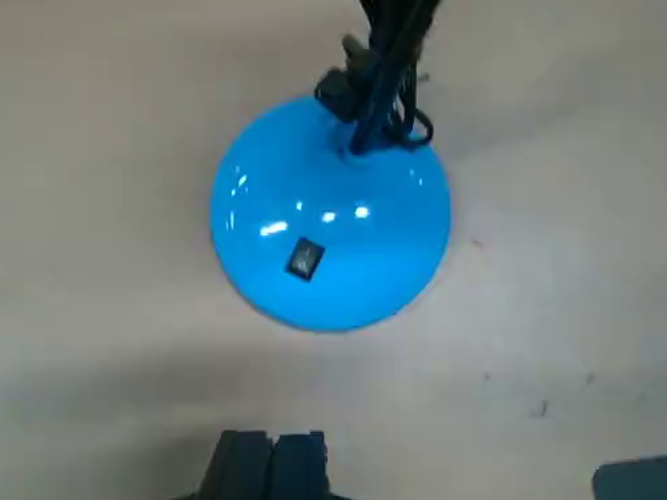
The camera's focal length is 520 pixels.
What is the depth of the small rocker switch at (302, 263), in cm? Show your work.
Physical size ≈ 1.9 cm
Opposite edges: (296, 276), (313, 242)
Size in pixels = sqrt((313 - 296)^2 + (276 - 242)^2) = 38 px
Distance = focal length * physical size / size in pixels = 520 * 1.9 / 38 = 26.0 cm
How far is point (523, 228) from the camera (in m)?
0.308
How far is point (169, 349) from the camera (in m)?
0.299
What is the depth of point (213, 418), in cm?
29.6
